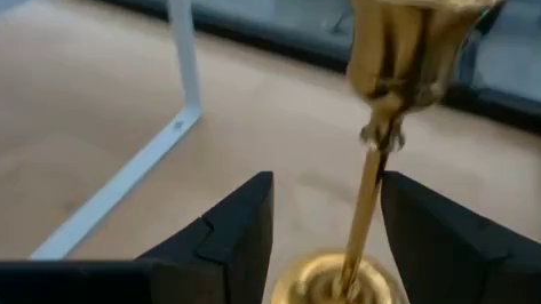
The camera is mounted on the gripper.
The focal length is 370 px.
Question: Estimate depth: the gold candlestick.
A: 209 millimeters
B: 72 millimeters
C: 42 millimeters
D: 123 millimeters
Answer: B

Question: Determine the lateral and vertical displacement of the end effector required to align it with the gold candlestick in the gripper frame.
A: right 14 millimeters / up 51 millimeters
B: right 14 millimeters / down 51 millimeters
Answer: A

